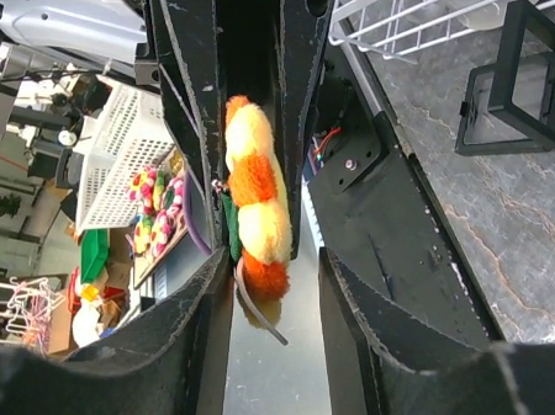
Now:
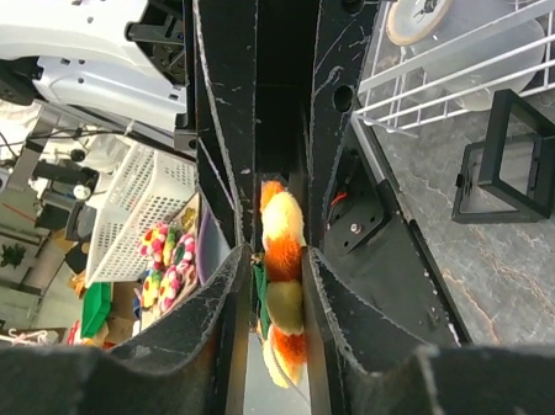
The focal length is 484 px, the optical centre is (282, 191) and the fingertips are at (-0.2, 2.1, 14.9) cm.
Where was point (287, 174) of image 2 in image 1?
[263, 102]
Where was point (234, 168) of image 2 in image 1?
[195, 85]
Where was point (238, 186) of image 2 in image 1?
[200, 105]
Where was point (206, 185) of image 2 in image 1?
[174, 118]
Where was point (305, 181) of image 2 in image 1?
[277, 98]
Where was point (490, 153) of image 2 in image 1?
[502, 74]
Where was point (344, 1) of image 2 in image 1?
out of view
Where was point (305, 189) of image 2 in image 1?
[277, 106]
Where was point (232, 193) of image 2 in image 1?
[194, 115]
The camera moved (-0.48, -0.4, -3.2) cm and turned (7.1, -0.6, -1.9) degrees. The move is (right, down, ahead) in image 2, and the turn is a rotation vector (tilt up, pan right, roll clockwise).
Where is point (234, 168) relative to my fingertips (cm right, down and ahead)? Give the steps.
In image 1: (195, 85)
Lens distortion: small
Corrected for the turn = (195, 85) rotated by (-7.1, 0.6, 1.9) degrees = (204, 144)
Shift in x = 204 - 234 = -30 px
Pixels from centre = 204 - 282 = -78 px
Depth = (focal length * move right - pixels from centre * move ahead) / shift = (484 * (-0.48) - (-78) * (-3.2)) / (-30) = (-232.32 - 249.6) / (-30) = -481.92 / (-30) = 16.1 cm
Right of the camera = (x - centre x) * depth / focal length = (234 - 282) * 16.1 / 484 = -1.6 cm
Down from the camera = (y - centre y) * depth / focal length = (168 - 191) * 16.1 / 484 = -0.8 cm
Offset = (right, down, depth) - fingertips = (-1.6, -0.8, 16.1) - (-0.2, 2.1, 14.9) = (-1.4, -2.9, 1.2) cm
Would closing now pinch that exact spot? no
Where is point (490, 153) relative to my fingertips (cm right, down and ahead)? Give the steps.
In image 1: (502, 74)
Lens distortion: small
Corrected for the turn = (502, 74) rotated by (-7.1, 0.6, 1.9) degrees = (506, 143)
Shift in x = 506 - 490 = 16 px
Pixels from centre = 506 - 282 = 224 px
Depth = (focal length * move right - pixels from centre * move ahead) / shift = (484 * (-0.48) - 224 * (-3.2)) / 16 = (-232.32 - (-716.8)) / 16 = 484.48 / 16 = 30.3 cm
Right of the camera = (x - centre x) * depth / focal length = (490 - 282) * 30.3 / 484 = 13.0 cm
Down from the camera = (y - centre y) * depth / focal length = (153 - 191) * 30.3 / 484 = -2.4 cm
Offset = (right, down, depth) - fingertips = (13.0, -2.4, 30.3) - (-0.2, 2.1, 14.9) = (13.2, -4.5, 15.4) cm
Would closing now pinch that exact spot? no
